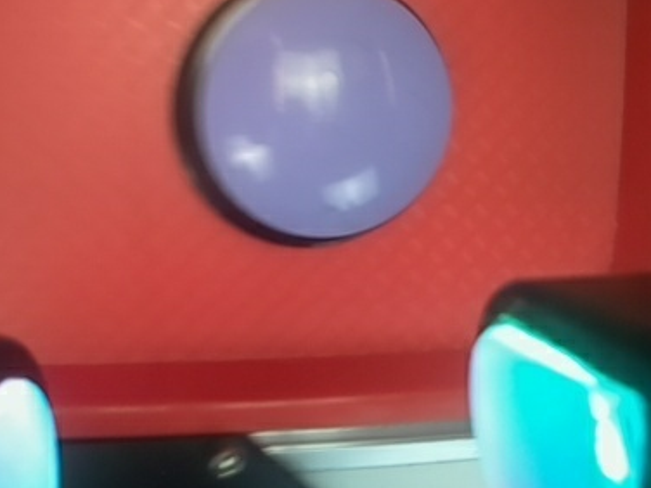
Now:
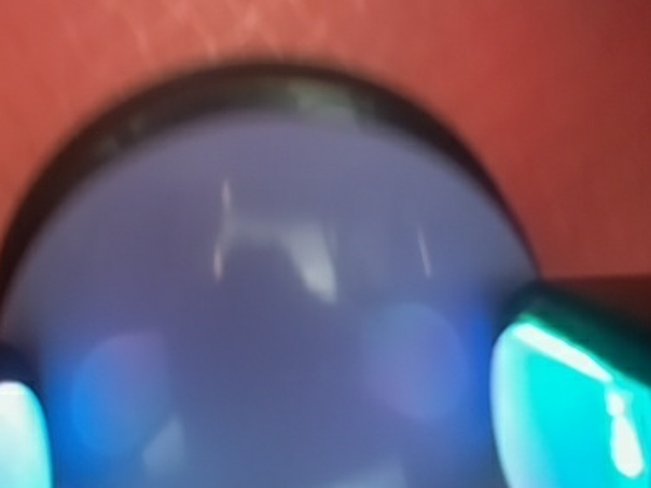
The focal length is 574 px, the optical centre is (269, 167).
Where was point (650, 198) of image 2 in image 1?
[505, 28]
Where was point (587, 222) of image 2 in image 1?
[471, 44]
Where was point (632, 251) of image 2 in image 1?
[500, 58]
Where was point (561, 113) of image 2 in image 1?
out of view
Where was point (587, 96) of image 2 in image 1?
out of view
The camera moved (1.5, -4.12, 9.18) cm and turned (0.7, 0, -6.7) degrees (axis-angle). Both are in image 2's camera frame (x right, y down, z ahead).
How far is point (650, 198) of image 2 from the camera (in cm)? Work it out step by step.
Same point in image 1: (505, 28)
Lens distortion: too large to triangulate
Depth by eye ≈ 10.3 cm
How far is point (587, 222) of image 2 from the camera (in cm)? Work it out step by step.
Same point in image 1: (471, 44)
Lens distortion: too large to triangulate
Depth by eye ≈ 10.2 cm
